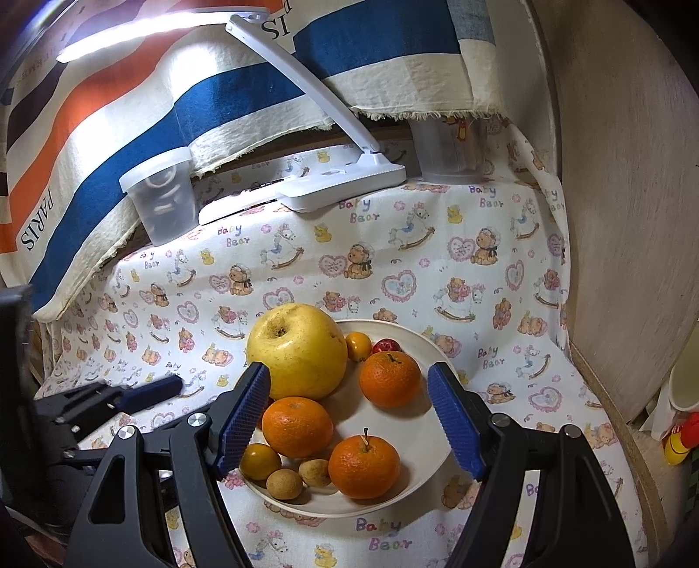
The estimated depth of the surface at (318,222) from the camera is 24.9 cm.
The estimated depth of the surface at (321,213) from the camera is 24.6 cm.
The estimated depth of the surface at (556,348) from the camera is 22.8 cm.
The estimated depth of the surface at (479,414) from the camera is 7.4 cm.
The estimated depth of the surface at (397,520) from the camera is 12.6 cm.
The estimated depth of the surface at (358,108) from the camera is 21.0 cm.
